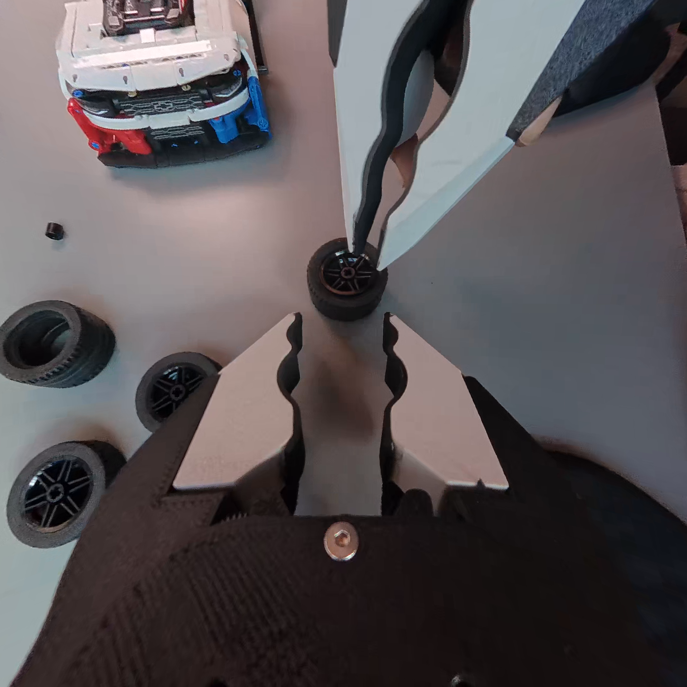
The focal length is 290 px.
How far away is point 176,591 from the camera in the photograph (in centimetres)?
4.4

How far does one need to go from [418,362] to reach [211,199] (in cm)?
18.4

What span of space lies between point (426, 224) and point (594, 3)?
6.1 centimetres

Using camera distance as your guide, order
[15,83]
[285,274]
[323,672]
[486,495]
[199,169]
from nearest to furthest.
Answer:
[323,672] → [486,495] → [285,274] → [199,169] → [15,83]

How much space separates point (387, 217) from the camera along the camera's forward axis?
0.11 m

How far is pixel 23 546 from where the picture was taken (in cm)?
13.3

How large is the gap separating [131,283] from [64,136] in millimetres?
143

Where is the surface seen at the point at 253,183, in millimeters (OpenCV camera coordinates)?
(-62, -111, 201)

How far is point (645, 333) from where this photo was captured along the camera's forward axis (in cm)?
16.8

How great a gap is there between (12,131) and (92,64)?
0.358 feet

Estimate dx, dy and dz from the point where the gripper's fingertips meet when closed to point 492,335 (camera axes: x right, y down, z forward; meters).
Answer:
(0.086, 0.010, 0.015)

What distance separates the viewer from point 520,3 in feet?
0.23

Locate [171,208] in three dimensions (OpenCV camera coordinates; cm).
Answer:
(-11.5, -9.0, 19.3)

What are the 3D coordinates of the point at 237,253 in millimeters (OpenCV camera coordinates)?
(-68, -57, 183)

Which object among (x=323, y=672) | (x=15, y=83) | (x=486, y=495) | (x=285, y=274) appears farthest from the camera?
(x=15, y=83)

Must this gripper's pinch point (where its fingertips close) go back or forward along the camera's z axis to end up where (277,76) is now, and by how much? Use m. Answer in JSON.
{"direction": "forward", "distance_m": 0.082}

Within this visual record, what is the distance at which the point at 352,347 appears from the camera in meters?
0.17

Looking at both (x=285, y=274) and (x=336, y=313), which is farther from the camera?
(x=285, y=274)

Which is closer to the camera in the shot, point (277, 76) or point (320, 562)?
point (320, 562)

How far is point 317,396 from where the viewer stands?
0.16 metres

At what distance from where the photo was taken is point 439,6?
83 millimetres

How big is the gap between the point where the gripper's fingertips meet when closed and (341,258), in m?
0.03

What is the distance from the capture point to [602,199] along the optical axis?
19.8 cm

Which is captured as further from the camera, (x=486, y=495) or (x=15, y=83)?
(x=15, y=83)

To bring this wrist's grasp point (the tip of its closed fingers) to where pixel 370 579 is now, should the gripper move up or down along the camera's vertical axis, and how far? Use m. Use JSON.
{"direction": "down", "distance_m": 0.052}

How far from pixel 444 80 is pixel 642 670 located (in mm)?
311
